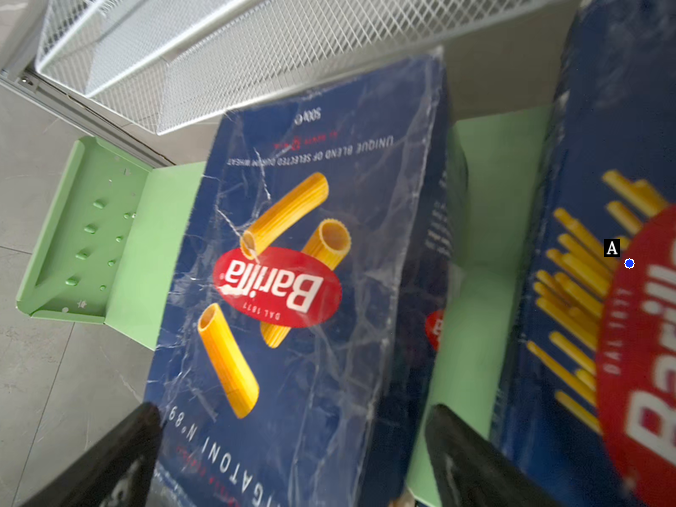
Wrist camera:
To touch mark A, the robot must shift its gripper 10.5 centimeters right, 4.5 centimeters up and 1.8 centimeters forward.
